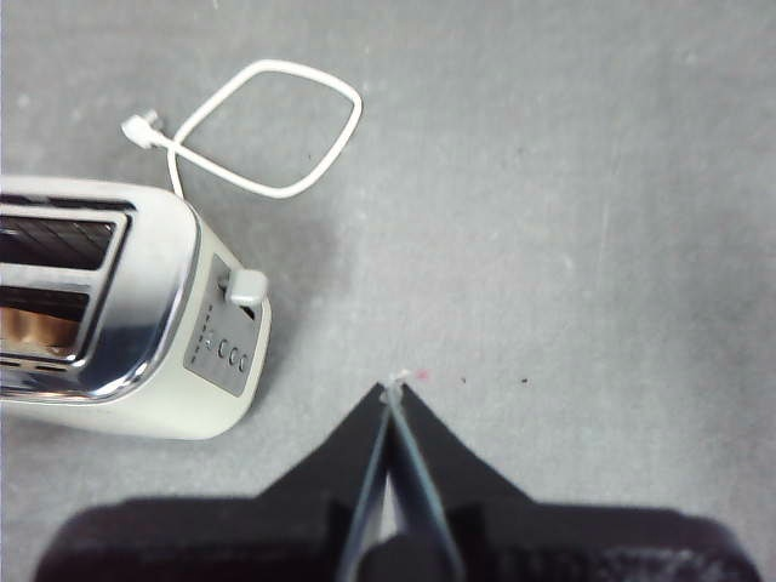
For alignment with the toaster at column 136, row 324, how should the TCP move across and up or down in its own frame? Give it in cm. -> 16.0 cm to the left, 7.0 cm down
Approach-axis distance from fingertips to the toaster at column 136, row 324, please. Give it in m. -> 0.192 m
